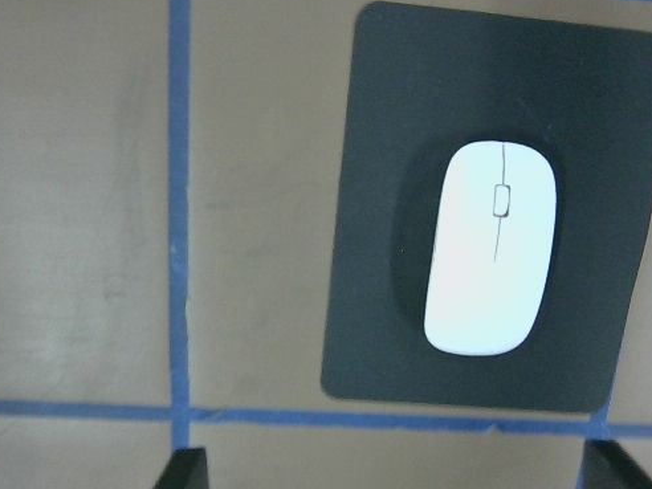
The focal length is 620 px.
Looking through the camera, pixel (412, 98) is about 29.4 centimetres away.
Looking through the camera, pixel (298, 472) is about 35.2 centimetres away.
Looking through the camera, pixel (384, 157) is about 30.2 centimetres away.
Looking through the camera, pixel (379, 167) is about 30.3 centimetres away.
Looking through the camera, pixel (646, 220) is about 31.5 centimetres away.
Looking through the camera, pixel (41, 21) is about 27.9 centimetres away.
